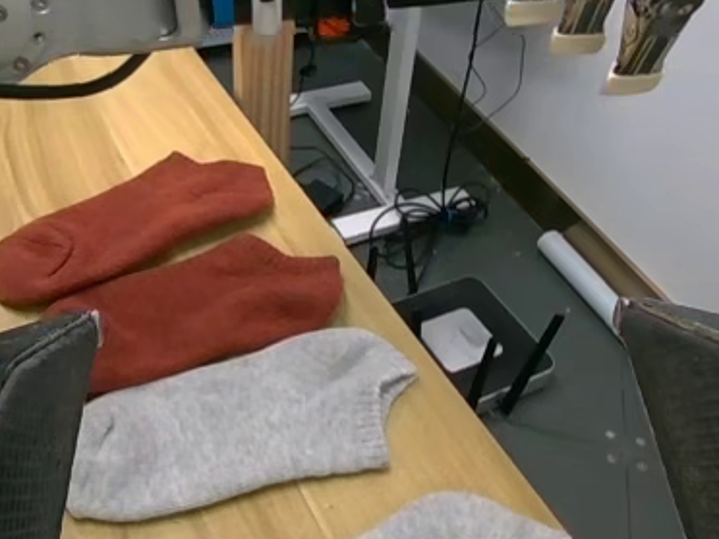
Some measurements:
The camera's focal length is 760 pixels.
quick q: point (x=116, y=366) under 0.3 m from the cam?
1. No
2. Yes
1.
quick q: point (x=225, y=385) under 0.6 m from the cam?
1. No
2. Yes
2.
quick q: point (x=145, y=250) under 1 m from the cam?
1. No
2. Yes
2.
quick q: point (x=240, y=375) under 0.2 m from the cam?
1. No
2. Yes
1.
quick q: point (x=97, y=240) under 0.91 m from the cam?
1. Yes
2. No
1.
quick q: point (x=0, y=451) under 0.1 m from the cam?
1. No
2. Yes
2.
